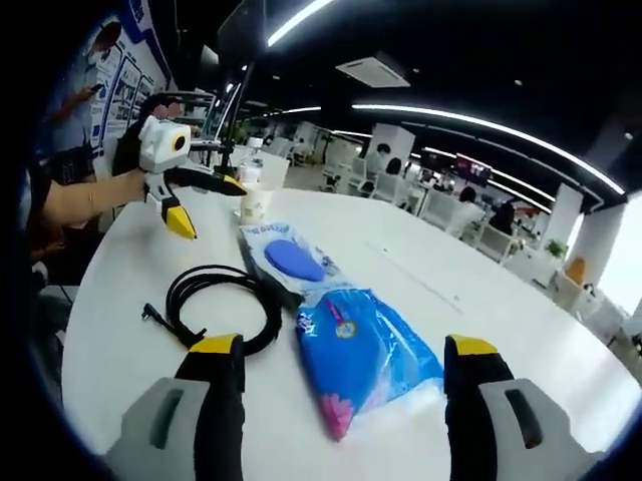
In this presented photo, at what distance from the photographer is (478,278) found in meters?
0.521

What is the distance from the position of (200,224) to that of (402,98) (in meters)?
4.905

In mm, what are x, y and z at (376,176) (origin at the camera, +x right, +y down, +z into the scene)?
(602, -1094, 3344)

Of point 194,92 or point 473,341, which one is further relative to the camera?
point 194,92

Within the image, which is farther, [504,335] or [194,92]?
[194,92]

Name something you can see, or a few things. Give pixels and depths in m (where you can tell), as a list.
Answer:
- cup [256,205]: 0.382 m
- blue bag [361,351]: 0.148 m
- tissue pack [291,259]: 0.313 m
- table [431,271]: 0.471 m
- cable [216,301]

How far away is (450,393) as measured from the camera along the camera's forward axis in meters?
0.068

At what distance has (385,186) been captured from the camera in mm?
3254

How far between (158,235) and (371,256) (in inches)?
16.97

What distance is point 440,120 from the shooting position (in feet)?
13.111

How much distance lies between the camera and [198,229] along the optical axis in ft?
1.114

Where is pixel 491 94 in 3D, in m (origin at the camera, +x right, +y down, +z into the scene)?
(2.417, -2.387, 2.113)

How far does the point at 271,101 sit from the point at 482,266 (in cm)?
629.2

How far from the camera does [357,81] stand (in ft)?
11.905

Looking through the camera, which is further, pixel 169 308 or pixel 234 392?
pixel 169 308

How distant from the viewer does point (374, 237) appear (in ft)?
1.874

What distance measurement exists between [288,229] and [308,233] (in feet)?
0.248

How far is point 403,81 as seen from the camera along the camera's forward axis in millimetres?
2929
